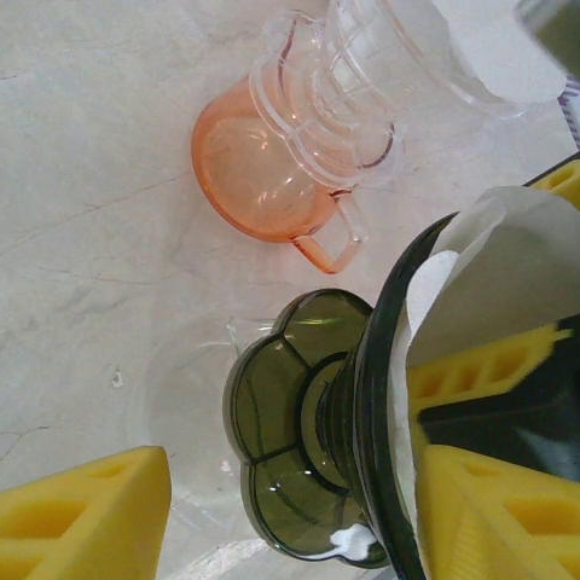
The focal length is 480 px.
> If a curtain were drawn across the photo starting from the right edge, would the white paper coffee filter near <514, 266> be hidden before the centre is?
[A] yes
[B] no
A
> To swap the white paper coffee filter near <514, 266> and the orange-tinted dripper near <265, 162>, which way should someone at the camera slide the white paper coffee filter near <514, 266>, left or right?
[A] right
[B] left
B
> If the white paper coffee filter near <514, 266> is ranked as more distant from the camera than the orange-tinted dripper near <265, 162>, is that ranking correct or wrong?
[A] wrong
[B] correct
A
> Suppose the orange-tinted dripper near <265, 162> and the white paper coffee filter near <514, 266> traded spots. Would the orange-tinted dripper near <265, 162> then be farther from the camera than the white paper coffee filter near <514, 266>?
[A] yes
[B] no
B
